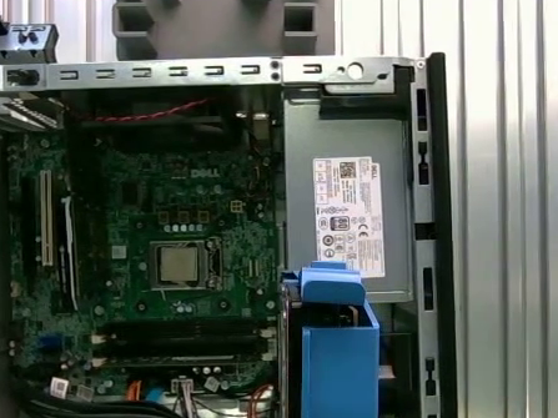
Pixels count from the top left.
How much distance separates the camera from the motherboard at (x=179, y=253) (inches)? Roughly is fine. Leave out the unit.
18

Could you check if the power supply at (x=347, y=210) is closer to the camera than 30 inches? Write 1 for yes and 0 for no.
1

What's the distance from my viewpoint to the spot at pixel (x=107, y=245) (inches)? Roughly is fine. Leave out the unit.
18

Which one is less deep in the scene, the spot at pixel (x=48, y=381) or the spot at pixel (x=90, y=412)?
spot at pixel (x=90, y=412)

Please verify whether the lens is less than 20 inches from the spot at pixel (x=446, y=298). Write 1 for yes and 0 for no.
1

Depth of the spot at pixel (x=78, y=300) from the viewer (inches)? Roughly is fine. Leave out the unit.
15

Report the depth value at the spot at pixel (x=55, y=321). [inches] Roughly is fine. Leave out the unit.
18

